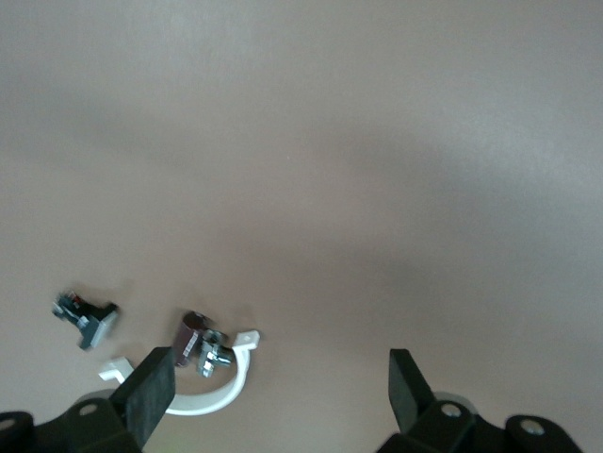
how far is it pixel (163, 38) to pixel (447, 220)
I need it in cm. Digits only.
32.0
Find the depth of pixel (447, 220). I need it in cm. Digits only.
37.9
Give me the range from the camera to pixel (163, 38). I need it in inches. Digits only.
12.5
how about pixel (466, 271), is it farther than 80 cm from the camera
No.
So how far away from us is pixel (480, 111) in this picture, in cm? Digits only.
33.7
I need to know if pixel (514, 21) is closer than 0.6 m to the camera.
Yes.
